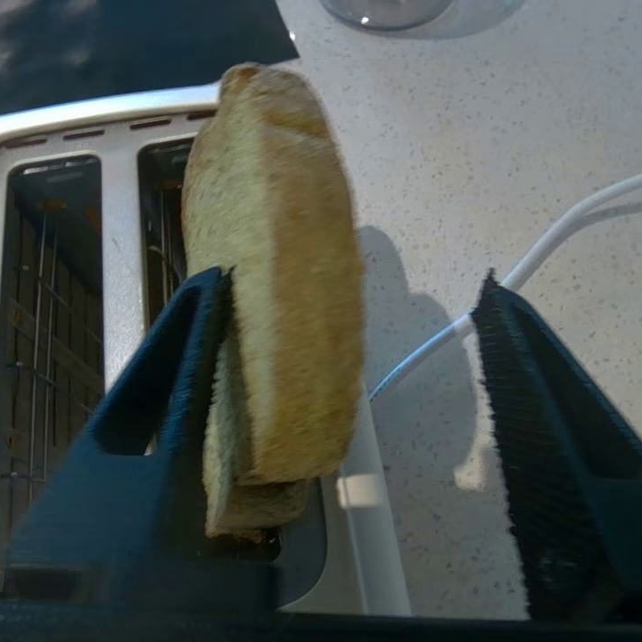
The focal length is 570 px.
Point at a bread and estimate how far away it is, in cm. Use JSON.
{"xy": [266, 212], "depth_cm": 10.1}
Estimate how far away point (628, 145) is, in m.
0.383
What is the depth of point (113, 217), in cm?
18.1
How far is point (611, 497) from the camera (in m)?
0.073
